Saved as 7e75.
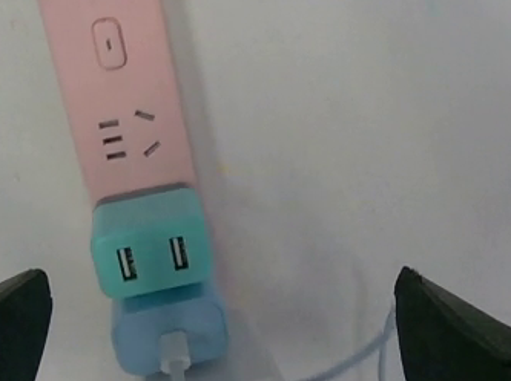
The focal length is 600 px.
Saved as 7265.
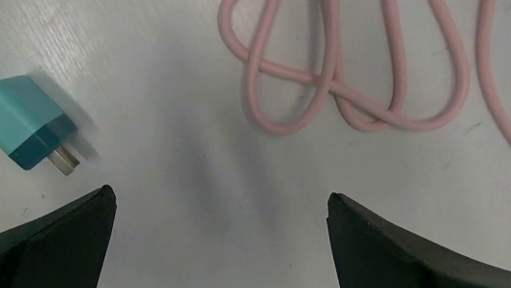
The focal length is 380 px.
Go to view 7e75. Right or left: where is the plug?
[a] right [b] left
b
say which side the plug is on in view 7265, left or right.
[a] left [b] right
a
